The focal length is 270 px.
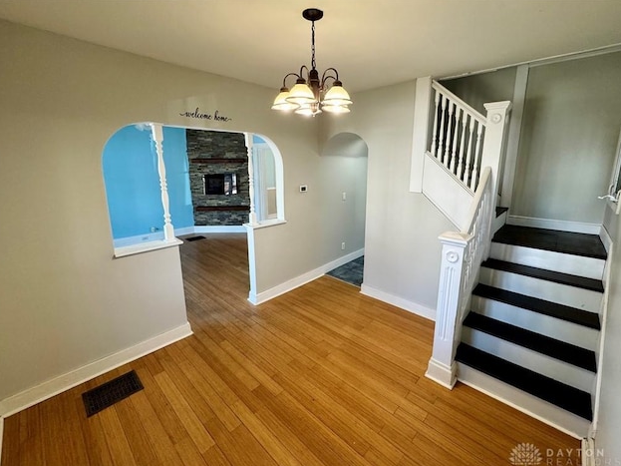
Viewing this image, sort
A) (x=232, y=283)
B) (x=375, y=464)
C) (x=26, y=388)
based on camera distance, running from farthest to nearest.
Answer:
(x=232, y=283) → (x=26, y=388) → (x=375, y=464)

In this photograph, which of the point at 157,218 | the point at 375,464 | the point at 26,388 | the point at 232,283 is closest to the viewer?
the point at 375,464

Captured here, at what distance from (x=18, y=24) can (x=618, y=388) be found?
13.2 ft

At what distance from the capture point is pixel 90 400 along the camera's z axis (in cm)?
212

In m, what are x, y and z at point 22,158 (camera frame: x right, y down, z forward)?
(-1.96, -0.51, 1.85)

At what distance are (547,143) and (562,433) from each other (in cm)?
278

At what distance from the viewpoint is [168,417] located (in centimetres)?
199

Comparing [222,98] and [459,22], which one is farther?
[222,98]

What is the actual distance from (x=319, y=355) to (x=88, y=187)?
2447 millimetres

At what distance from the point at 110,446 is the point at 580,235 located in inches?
178

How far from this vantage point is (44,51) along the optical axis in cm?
187

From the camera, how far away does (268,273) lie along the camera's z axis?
371 centimetres

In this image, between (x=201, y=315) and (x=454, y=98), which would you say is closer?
(x=454, y=98)

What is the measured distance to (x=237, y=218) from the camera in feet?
24.6

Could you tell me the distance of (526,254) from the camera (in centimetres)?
262

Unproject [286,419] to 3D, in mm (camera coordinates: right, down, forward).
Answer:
(-174, 1346, 1979)

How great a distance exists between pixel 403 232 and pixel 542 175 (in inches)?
64.4

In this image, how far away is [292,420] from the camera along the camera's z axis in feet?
6.47

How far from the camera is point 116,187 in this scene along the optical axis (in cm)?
582

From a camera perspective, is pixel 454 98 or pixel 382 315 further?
pixel 382 315

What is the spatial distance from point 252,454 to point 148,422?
825mm

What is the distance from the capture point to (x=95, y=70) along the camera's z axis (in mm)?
2080

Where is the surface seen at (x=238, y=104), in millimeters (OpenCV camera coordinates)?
(-793, -1418, 3027)
